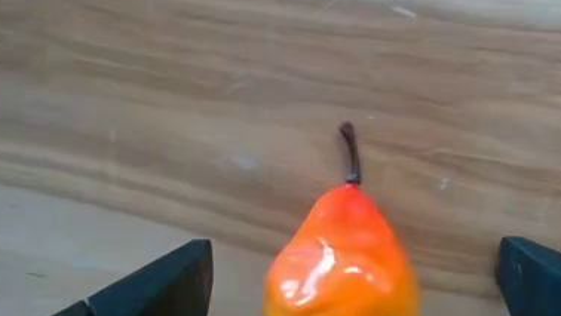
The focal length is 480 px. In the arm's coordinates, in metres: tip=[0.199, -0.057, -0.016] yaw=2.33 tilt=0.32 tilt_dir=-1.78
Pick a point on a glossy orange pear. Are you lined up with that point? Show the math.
Glossy orange pear: pixel (340, 275)
Going straight down, the gripper lands at: (367, 254)
Error right in the picture ~ -0.004 m
Error up in the picture ~ -0.001 m
Picture right, in the arm's axes = (cos(yaw), sin(yaw)) = (cos(2.33), sin(2.33)) = (-0.688, 0.725)
Picture up, in the arm's axes = (-sin(yaw), cos(yaw)) = (-0.725, -0.688)
Move = error right * picture right + error up * picture up = -0.004 * (-0.688, 0.725) + (-0.001) * (-0.725, -0.688) = (0.003, -0.002) m
Target = tip + move = (0.199, -0.057) + (0.003, -0.002) = (0.202, -0.059) m
Distance to move = sqrt(0.003**2 + (-0.002)**2) = 0.004 m
Lined up (within 0.02 m)? 0.004 < 0.02, so yes
